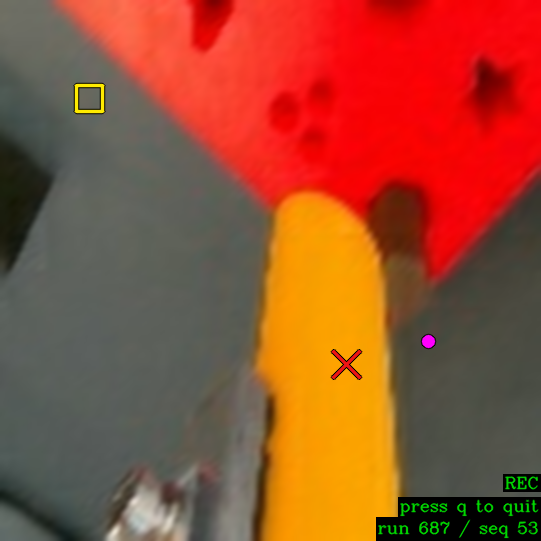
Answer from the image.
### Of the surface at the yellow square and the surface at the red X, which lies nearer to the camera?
The surface at the red X

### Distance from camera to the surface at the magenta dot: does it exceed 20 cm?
Yes

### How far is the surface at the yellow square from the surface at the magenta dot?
23.8 cm

